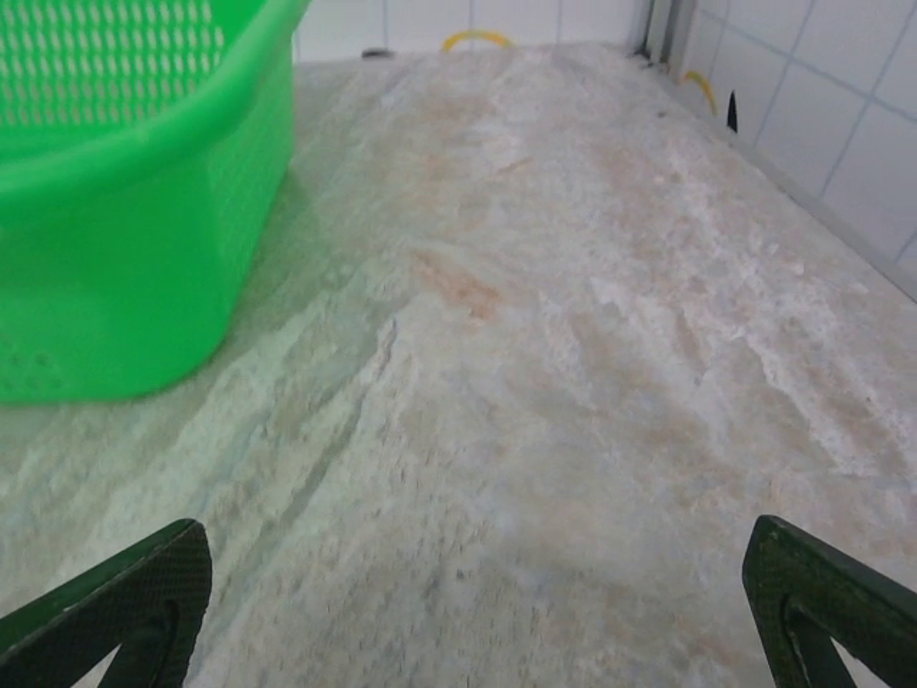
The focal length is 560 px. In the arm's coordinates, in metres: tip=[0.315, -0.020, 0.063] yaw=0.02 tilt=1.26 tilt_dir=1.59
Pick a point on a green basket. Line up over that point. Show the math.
Green basket: at (151, 242)
Where the gripper would land: (478, 658)
Gap right in the picture: about -0.086 m
Gap up in the picture: about 0.084 m
Picture right, in the arm's axes = (cos(yaw), sin(yaw)) = (cos(0.02), sin(0.02)) = (1.000, 0.020)
Picture up, in the arm's axes = (-sin(yaw), cos(yaw)) = (-0.020, 1.000)
Move = gap right * picture right + gap up * picture up = -0.086 * (1.000, 0.020) + 0.084 * (-0.020, 1.000) = (-0.088, 0.082) m
Target = tip + move = (0.315, -0.020) + (-0.088, 0.082) = (0.227, 0.062) m
Length of the move = sqrt((-0.088)^2 + 0.082^2) = 0.120 m
Already lined up (within 0.02 m)? 0.120 >= 0.02, so no
